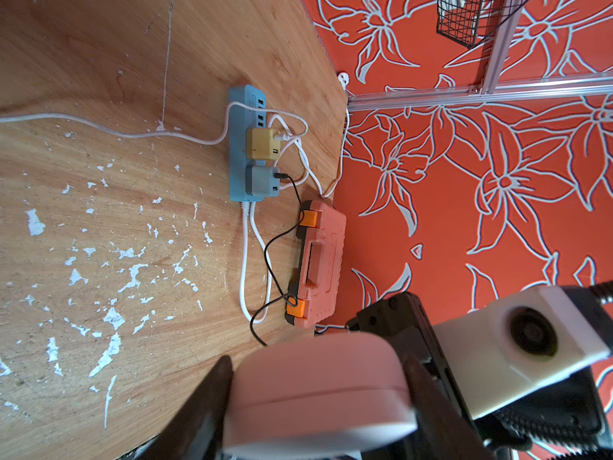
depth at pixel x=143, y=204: 289 millimetres
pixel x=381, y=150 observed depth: 826 millimetres
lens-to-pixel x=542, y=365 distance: 126 millimetres
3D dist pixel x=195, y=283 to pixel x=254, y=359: 316 millimetres
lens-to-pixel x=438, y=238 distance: 721 millimetres
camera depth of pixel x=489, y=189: 676 millimetres
